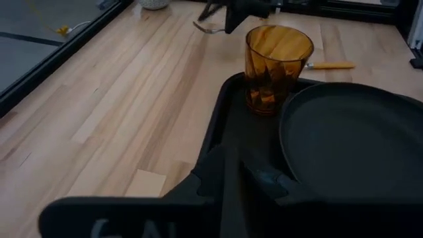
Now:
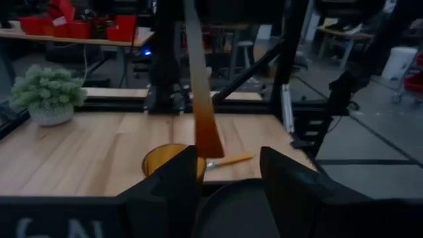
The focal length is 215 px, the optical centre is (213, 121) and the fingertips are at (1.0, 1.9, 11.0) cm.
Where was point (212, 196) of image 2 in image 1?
[298, 94]
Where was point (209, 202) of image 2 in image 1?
[294, 99]
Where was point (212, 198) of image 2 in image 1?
[298, 95]
